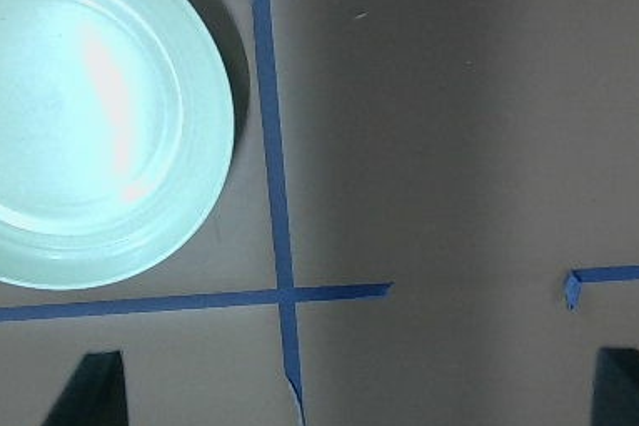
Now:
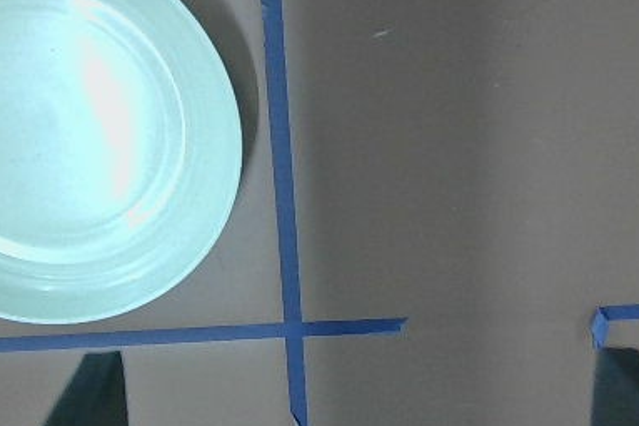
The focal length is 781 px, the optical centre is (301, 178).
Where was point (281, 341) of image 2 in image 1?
[275, 307]
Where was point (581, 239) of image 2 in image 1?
[551, 206]
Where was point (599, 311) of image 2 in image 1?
[572, 274]
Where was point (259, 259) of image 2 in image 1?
[253, 229]
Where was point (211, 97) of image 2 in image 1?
[205, 76]
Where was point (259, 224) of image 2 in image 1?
[252, 196]
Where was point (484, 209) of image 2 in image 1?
[461, 179]
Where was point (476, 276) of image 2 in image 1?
[455, 243]
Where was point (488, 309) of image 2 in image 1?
[467, 274]
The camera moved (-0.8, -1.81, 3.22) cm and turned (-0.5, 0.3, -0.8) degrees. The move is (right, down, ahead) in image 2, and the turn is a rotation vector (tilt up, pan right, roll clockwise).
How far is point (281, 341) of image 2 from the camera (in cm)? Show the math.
Same point in image 1: (275, 307)
Lens distortion: small
Without the rotation = (275, 307) rotated by (0.5, -0.3, 0.8) degrees = (269, 300)
Disparity in y = 300 - 341 = -41 px
Pixels from centre = 300 - 178 = 122 px
Depth = (focal length · move down - pixels from centre · move ahead) / disparity = (781 · (-1.81) - 122 · 3.22) / (-41) = (-1413.61 - 392.84) / (-41) = -1806.45 / (-41) = 44.1 cm
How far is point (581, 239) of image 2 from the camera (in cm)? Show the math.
Same point in image 1: (551, 206)
Lens distortion: small
Without the rotation = (551, 206) rotated by (0.5, -0.3, 0.8) degrees = (546, 203)
Disparity in y = 203 - 239 = -36 px
Pixels from centre = 203 - 178 = 25 px
Depth = (focal length · move down - pixels from centre · move ahead) / disparity = (781 · (-1.81) - 25 · 3.22) / (-36) = (-1413.61 - 80.5) / (-36) = -1494.11 / (-36) = 41.5 cm
